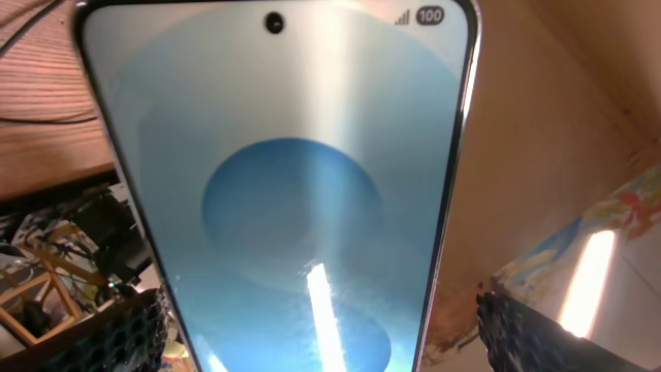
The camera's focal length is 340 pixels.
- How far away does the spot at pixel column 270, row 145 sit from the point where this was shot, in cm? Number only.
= 6.9
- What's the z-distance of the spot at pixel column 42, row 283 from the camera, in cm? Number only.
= 227.6
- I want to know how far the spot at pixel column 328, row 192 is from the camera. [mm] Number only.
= 74
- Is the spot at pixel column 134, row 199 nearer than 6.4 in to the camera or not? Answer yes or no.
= Yes.
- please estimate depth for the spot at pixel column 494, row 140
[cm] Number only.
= 84.2
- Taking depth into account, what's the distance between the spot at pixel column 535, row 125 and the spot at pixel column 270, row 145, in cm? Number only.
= 91.1
